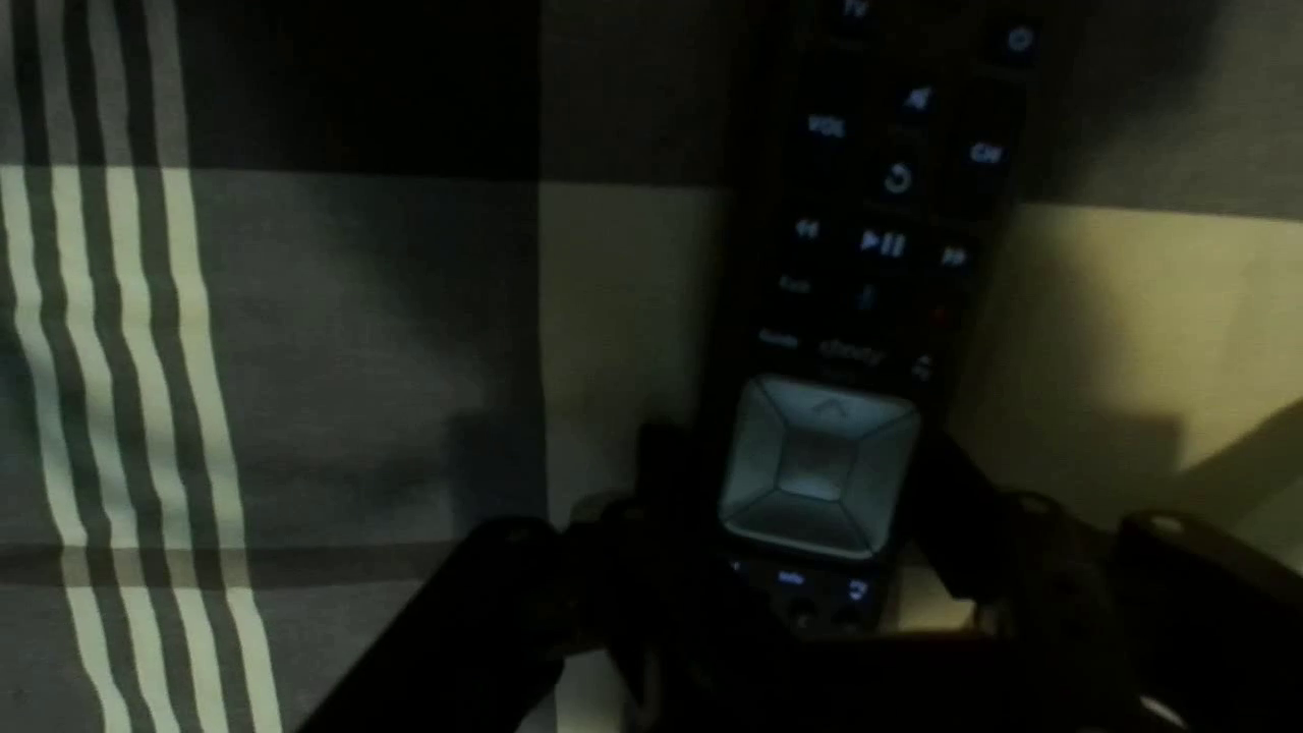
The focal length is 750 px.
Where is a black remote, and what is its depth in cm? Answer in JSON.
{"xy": [902, 77], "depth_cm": 11.5}
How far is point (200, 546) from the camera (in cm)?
15.5
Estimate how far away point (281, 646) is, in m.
0.16
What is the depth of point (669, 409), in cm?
14.5
